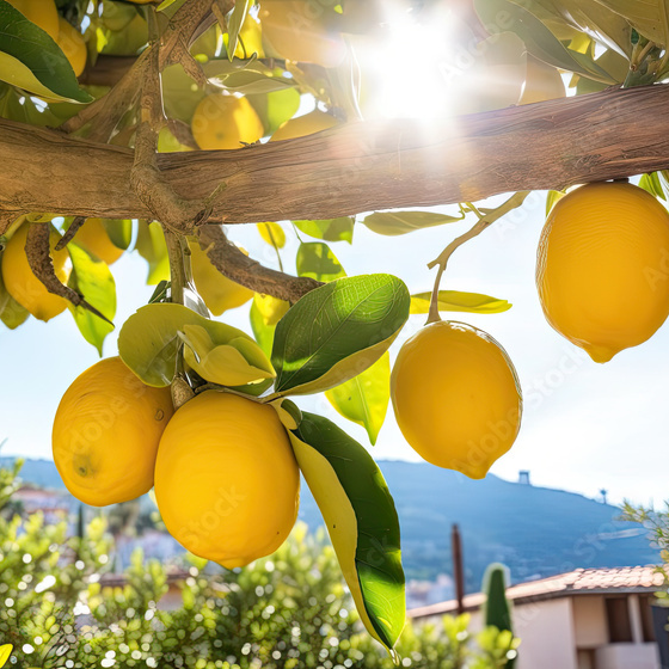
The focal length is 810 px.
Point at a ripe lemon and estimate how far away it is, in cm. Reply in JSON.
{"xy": [607, 267], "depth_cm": 41.1}
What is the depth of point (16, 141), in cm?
45.2
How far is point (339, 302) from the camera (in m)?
0.403
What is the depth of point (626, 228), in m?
0.409
